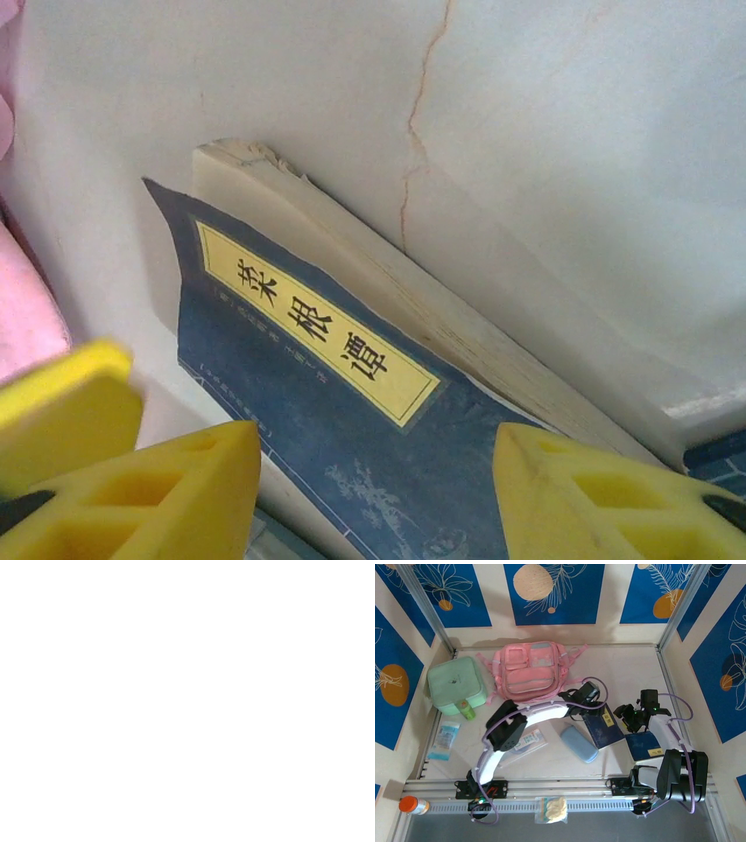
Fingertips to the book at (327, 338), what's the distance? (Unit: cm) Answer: 5.5 centimetres
